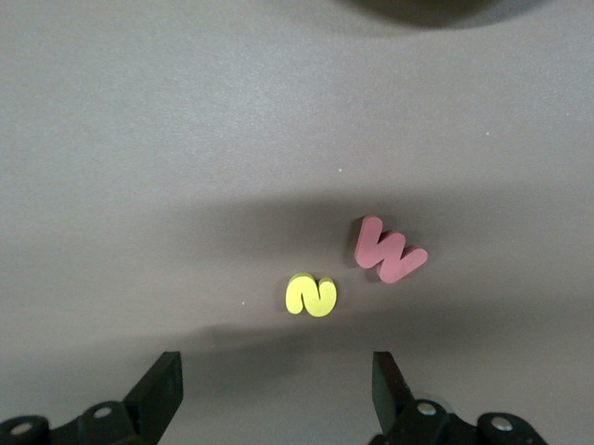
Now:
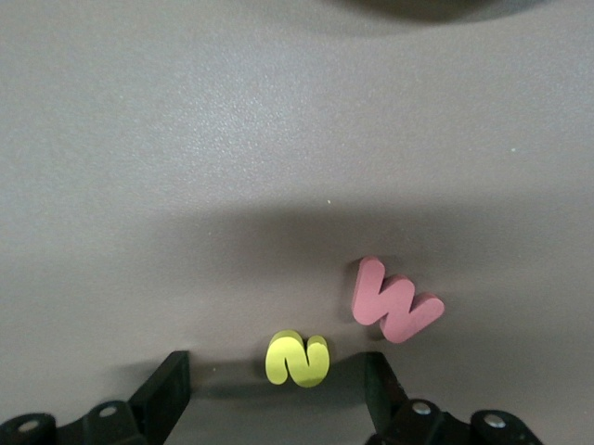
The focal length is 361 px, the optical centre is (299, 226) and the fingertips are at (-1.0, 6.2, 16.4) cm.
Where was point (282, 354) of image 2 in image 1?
[299, 290]
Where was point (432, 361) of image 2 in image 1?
[416, 299]
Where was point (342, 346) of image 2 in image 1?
[347, 286]
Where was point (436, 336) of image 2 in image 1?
[420, 279]
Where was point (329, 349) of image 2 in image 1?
[336, 287]
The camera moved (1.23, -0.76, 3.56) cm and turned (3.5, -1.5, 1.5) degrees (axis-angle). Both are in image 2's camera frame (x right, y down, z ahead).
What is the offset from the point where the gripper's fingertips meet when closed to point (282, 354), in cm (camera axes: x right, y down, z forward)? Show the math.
Same point in image 1: (299, 290)
Lens distortion: small
Without the rotation = (299, 290) rotated by (-3.5, 1.5, -1.5) degrees = (311, 313)
Shift in y = 313 - 354 = -41 px
Pixels from centre = 313 - 226 = 87 px
Depth = (focal length * move down - pixels from centre * move ahead) / shift = (361 * (-0.76) - 87 * 3.56) / (-41) = (-274.36 - 309.72) / (-41) = -584.08 / (-41) = 14.2 cm
Right of the camera = (x - centre x) * depth / focal length = (282 - 299) * 14.2 / 361 = -0.7 cm
Down from the camera = (y - centre y) * depth / focal length = (354 - 226) * 14.2 / 361 = 5.0 cm
From the fingertips = (right, down, depth) - fingertips = (-0.7, 5.0, 14.2) - (-1.0, 6.2, 16.4) = (0.3, -1.2, -2.2) cm
If I closed now, would that point be between the fingertips? maybe
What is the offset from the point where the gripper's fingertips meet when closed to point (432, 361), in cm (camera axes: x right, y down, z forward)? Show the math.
Same point in image 1: (416, 299)
Lens distortion: small
Without the rotation = (416, 299) rotated by (-3.5, 1.5, -1.5) degrees = (431, 320)
Shift in y = 320 - 361 = -41 px
Pixels from centre = 320 - 226 = 94 px
Depth = (focal length * move down - pixels from centre * move ahead) / shift = (361 * (-0.76) - 94 * 3.56) / (-41) = (-274.36 - 334.64) / (-41) = -609 / (-41) = 14.9 cm
Right of the camera = (x - centre x) * depth / focal length = (432 - 299) * 14.9 / 361 = 5.5 cm
Down from the camera = (y - centre y) * depth / focal length = (361 - 226) * 14.9 / 361 = 5.6 cm
From the fingertips = (right, down, depth) - fingertips = (5.5, 5.6, 14.9) - (-1.0, 6.2, 16.4) = (6.5, -0.6, -1.5) cm
If I closed now, would that point be between the fingertips? no
